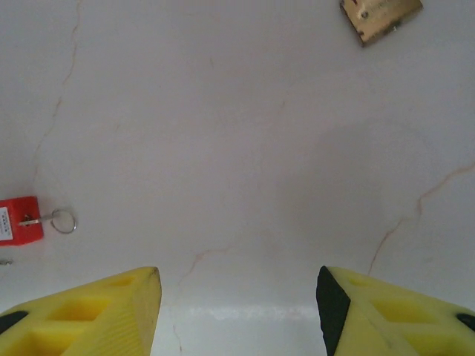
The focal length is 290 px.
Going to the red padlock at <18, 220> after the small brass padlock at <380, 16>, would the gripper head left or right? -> Left.
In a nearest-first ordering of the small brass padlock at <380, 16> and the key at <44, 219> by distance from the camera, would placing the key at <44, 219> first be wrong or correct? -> Wrong.
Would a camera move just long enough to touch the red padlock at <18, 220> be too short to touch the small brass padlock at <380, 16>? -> No.
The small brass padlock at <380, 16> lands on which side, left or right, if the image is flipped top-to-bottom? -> Right.
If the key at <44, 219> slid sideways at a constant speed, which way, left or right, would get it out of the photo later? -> Right.
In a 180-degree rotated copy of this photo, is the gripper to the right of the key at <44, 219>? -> No.
